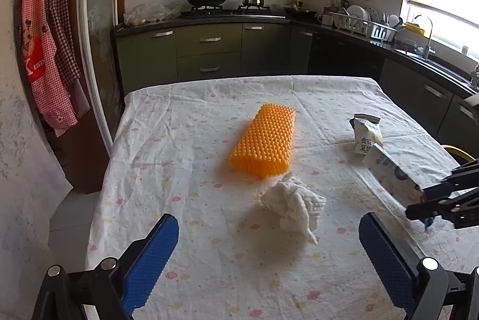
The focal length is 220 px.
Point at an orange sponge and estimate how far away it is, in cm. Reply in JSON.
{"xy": [263, 153], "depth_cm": 25.1}
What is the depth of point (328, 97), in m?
0.469
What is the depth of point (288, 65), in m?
1.675
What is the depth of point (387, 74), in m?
0.923
